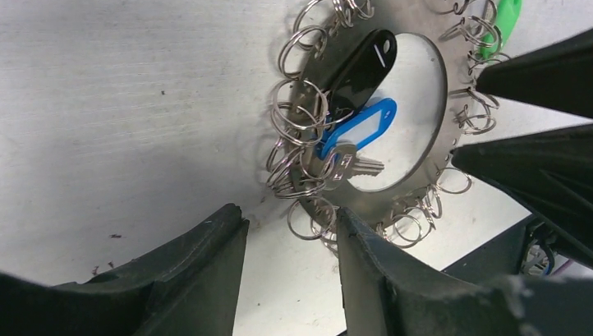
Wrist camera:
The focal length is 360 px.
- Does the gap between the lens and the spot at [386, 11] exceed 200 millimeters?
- No
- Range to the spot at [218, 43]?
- 12.4 centimeters
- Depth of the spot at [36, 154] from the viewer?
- 10.4 centimeters
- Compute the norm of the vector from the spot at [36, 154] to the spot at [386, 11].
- 14.8 centimeters
